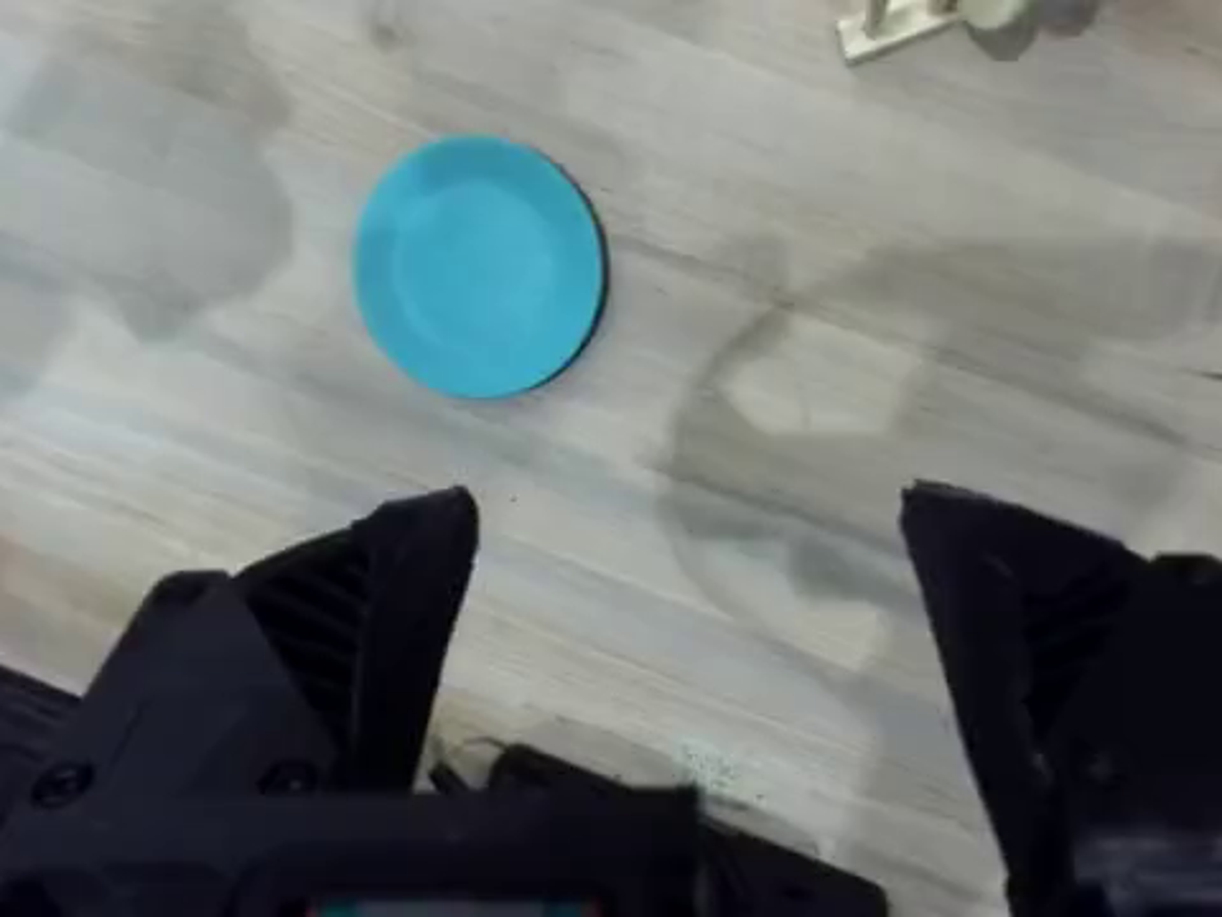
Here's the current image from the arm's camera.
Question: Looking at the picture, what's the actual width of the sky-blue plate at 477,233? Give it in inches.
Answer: Best guess: 4.5 inches.

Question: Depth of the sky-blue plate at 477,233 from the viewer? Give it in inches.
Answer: 16.3 inches or so.

